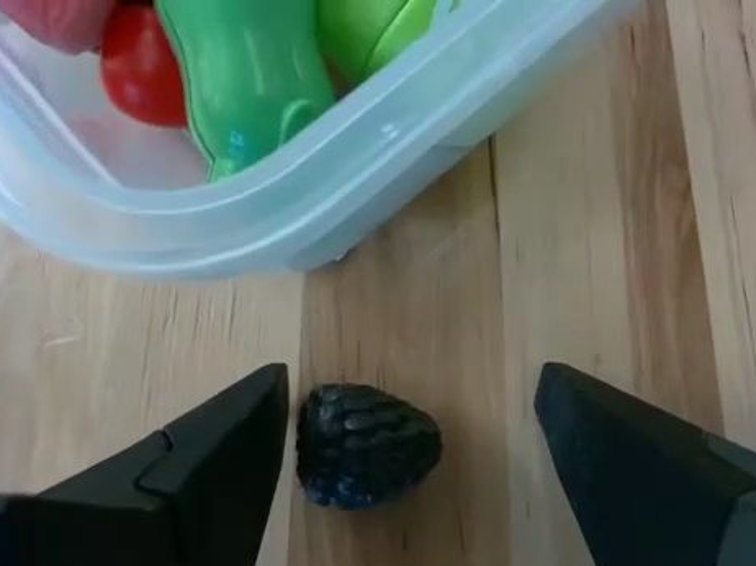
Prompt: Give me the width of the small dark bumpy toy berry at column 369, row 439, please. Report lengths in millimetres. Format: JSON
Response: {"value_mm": 26}

